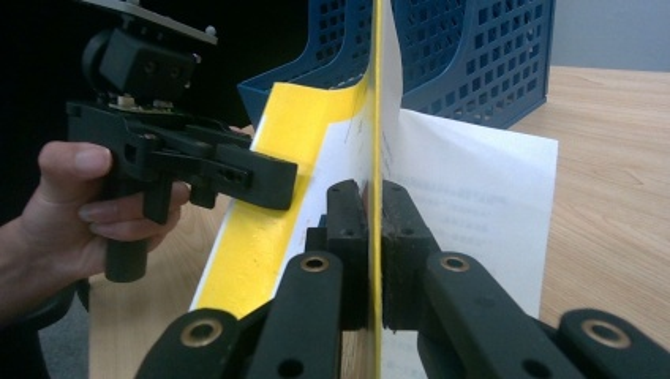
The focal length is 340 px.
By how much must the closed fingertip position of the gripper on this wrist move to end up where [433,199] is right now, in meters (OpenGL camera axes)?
(0.033, 0.002, -0.034)

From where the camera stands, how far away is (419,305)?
0.077 meters

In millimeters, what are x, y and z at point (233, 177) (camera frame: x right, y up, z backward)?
(-49, 6, -166)

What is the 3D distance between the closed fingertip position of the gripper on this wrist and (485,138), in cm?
6.9

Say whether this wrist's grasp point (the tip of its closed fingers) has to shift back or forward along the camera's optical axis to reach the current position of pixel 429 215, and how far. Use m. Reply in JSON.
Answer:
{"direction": "forward", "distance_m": 0.033}

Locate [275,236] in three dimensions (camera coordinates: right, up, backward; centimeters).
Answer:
(-3.0, -2.4, -17.4)

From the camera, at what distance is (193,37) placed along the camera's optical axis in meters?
0.203

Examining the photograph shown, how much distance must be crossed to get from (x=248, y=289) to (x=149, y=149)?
8.3 centimetres

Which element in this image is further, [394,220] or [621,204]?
[621,204]

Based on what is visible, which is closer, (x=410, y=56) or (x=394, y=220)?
(x=394, y=220)

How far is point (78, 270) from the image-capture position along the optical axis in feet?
0.749

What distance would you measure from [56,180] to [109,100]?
0.169ft

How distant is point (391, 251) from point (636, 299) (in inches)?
7.49

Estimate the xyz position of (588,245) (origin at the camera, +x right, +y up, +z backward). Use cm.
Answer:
(16.3, -3.6, -21.8)

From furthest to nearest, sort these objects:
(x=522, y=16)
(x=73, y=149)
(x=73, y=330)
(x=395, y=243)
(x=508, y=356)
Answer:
(x=73, y=330) → (x=522, y=16) → (x=73, y=149) → (x=395, y=243) → (x=508, y=356)

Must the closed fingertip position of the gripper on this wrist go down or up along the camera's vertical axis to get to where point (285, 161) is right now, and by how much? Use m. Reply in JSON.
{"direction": "up", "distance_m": 0.019}

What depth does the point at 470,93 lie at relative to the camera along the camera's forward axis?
306 mm

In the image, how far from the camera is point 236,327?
0.183 feet

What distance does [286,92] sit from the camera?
6.95 inches

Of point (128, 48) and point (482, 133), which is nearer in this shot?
point (482, 133)

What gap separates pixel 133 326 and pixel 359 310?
0.821 feet

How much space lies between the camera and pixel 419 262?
7.7 centimetres

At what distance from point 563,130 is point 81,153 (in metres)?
0.386

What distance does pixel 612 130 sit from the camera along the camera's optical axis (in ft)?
1.023

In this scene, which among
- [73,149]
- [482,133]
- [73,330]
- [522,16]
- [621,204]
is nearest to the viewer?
[482,133]

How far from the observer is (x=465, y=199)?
0.145 m

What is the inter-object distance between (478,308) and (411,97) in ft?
0.761
